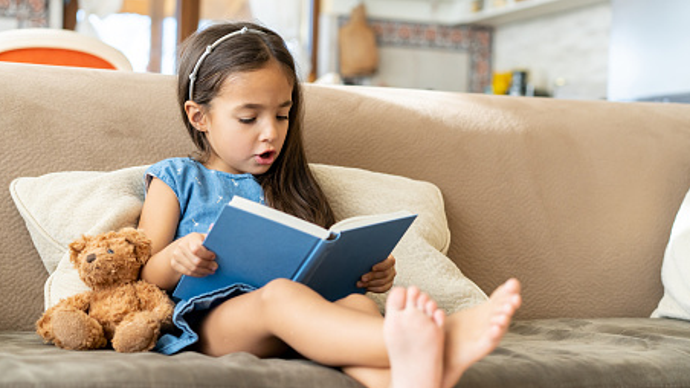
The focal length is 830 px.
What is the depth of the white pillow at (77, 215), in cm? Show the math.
Edges: (8, 190), (145, 190)
Physical span ≈ 24.0 cm
Span in the image = 145 - 8 = 137 px
Depth = focal length * physical span / span in the image = 830 * 24.0 / 137 = 145.4 cm
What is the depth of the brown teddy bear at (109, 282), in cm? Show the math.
Edges: (36, 322), (172, 322)
Physical span ≈ 20.7 cm
Span in the image = 172 - 36 = 136 px
Depth = focal length * physical span / span in the image = 830 * 20.7 / 136 = 126.3 cm
